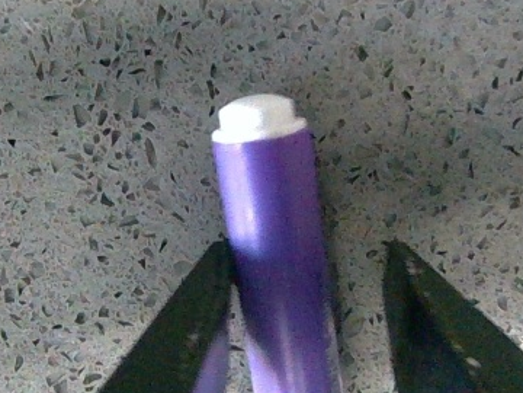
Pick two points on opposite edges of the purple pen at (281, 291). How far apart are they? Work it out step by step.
Real size: about 1.4 cm
Edges: (240, 296), (327, 286)
Apparent size = sqrt((327 - 240)^2 + (296 - 286)^2) = 88 px
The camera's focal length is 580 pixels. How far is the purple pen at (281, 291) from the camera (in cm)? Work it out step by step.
Depth = focal length * real size / apparent size = 580 * 1.4 / 88 = 9.2 cm
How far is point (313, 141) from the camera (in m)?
0.099
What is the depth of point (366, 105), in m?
0.098
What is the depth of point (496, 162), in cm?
9.9
